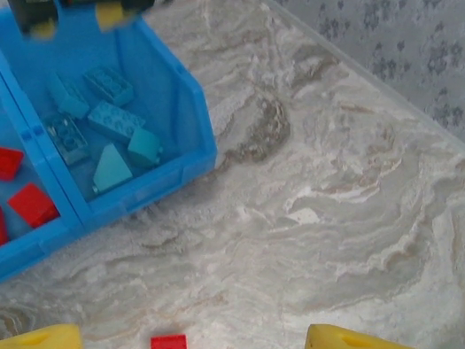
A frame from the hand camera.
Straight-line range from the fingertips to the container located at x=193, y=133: 290 mm.
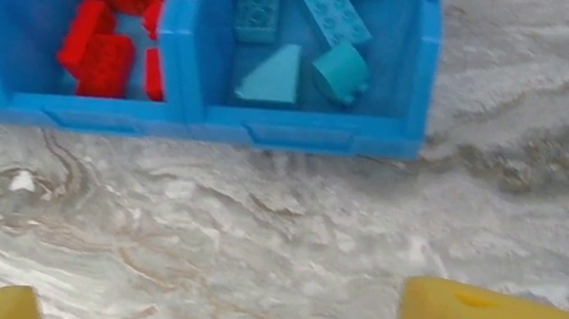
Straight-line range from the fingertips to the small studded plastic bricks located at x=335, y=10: 338 mm.
